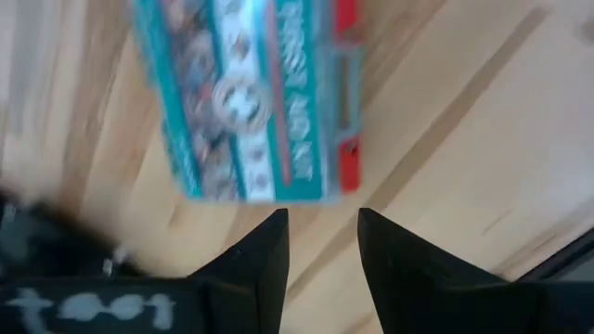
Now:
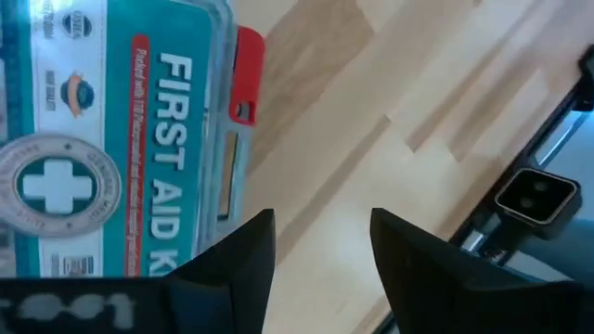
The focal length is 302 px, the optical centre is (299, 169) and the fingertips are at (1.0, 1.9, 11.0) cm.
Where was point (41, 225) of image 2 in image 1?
[236, 126]
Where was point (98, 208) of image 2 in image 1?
[261, 115]
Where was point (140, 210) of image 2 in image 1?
[284, 116]
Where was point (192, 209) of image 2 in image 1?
[316, 114]
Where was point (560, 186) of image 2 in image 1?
out of view
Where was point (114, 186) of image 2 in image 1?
[267, 101]
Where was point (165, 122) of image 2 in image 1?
[290, 54]
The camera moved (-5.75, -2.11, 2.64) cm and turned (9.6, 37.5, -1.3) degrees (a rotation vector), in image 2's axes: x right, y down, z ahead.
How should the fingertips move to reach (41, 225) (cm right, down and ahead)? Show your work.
Match in image 1: (236, 126)
Lens distortion: small
Corrected for the turn = (236, 126) rotated by (-9.6, -37.5, 1.3) degrees = (-48, 165)
Disparity in x = -48 − 41 = -89 px
Pixels from centre = -48 − 299 = -347 px
Depth = (focal length × move right − pixels from centre × move ahead) / disparity = (302 × (-5.75) − (-347) × 2.64) / (-89) = (-1736.5 − (-916.08)) / (-89) = -820.42 / (-89) = 9.2 cm
Right of the camera = (x − centre x) × depth / focal length = (41 − 299) × 9.2 / 302 = -7.9 cm
Down from the camera = (y − centre y) × depth / focal length = (225 − 169) × 9.2 / 302 = 1.7 cm
Offset = (right, down, depth) − fingertips = (-7.9, 1.7, 9.2) − (1.0, 1.9, 11.0) = (-8.9, -0.2, -1.8) cm
Between the fingers? no
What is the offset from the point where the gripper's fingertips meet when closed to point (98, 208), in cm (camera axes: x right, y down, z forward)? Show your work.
Match in image 1: (261, 115)
Lens distortion: small
Corrected for the turn = (261, 115) rotated by (-9.6, -37.5, 1.3) degrees = (5, 153)
Disparity in x = 5 − 98 = -93 px
Pixels from centre = 5 − 299 = -294 px
Depth = (focal length × move right − pixels from centre × move ahead) / disparity = (302 × (-5.75) − (-294) × 2.64) / (-93) = (-1736.5 − (-776.16)) / (-93) = -960.34 / (-93) = 10.3 cm
Right of the camera = (x − centre x) × depth / focal length = (98 − 299) × 10.3 / 302 = -6.9 cm
Down from the camera = (y − centre y) × depth / focal length = (208 − 169) × 10.3 / 302 = 1.3 cm
Offset = (right, down, depth) − fingertips = (-6.9, 1.3, 10.3) − (1.0, 1.9, 11.0) = (-7.9, -0.6, -0.7) cm
Between the fingers? no
